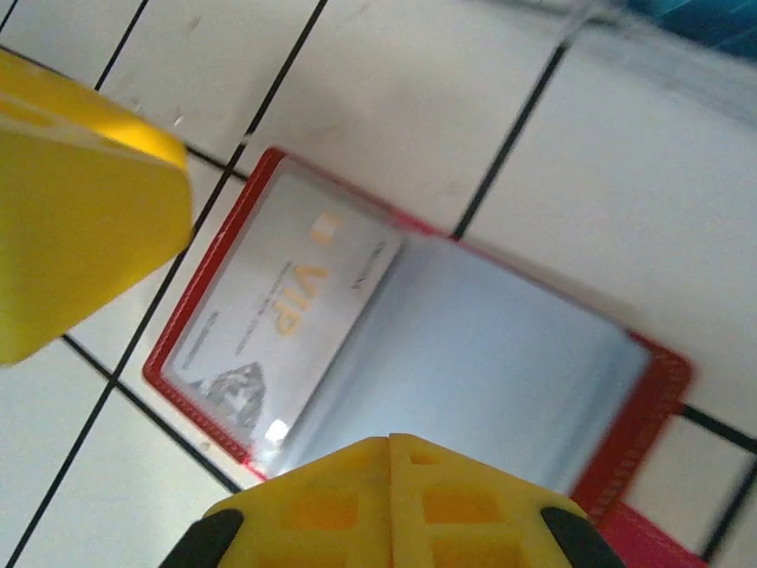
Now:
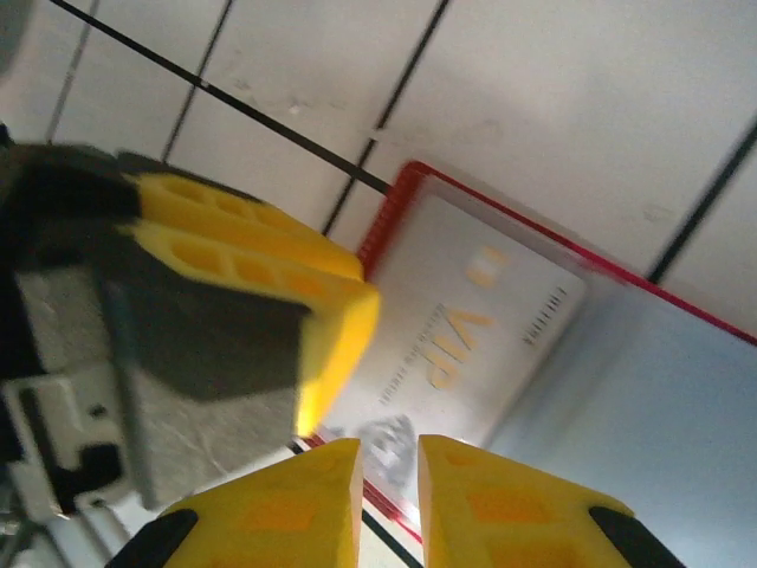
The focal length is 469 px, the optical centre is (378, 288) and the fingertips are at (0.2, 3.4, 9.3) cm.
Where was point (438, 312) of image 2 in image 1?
[286, 270]
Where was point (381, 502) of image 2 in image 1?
[233, 449]
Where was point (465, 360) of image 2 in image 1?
[307, 308]
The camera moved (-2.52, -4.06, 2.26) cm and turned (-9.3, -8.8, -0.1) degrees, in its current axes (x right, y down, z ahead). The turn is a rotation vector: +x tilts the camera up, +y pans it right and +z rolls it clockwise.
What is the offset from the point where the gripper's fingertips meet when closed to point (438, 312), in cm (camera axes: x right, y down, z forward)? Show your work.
Same point in image 1: (286, 270)
Lens distortion: small
Corrected for the turn = (286, 270) rotated by (9.3, 8.8, 0.1) degrees = (358, 193)
Shift in y = 193 - 312 = -119 px
Pixels from centre = 193 - 288 = -95 px
Depth = (focal length · move down - pixels from centre · move ahead) / shift = (469 · (-4.06) - (-95) · 2.26) / (-119) = (-1904.14 - (-214.7)) / (-119) = -1689.44 / (-119) = 14.2 cm
Right of the camera = (x - centre x) · depth / focal length = (438 - 378) · 14.2 / 469 = 1.8 cm
Down from the camera = (y - centre y) · depth / focal length = (312 - 288) · 14.2 / 469 = 0.7 cm
From the fingertips = (right, down, depth) - fingertips = (1.8, 0.7, 14.2) - (0.2, 3.4, 9.3) = (1.6, -2.7, 4.9) cm
Is that point where the fingertips would close? no
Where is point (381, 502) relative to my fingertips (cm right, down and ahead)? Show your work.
Same point in image 1: (233, 449)
Lens distortion: small
Corrected for the turn = (233, 449) rotated by (9.3, 8.8, 0.1) degrees = (313, 364)
Shift in y = 364 - 502 = -138 px
Pixels from centre = 364 - 288 = 76 px
Depth = (focal length · move down - pixels from centre · move ahead) / shift = (469 · (-4.06) - 76 · 2.26) / (-138) = (-1904.14 - 171.76) / (-138) = -2075.9 / (-138) = 15.0 cm
Right of the camera = (x - centre x) · depth / focal length = (381 - 378) · 15.0 / 469 = 0.1 cm
Down from the camera = (y - centre y) · depth / focal length = (502 - 288) · 15.0 / 469 = 6.8 cm
From the fingertips = (right, down, depth) - fingertips = (0.1, 6.8, 15.0) - (0.2, 3.4, 9.3) = (-0.1, 3.4, 5.7) cm
Is that point where the fingertips would close? no
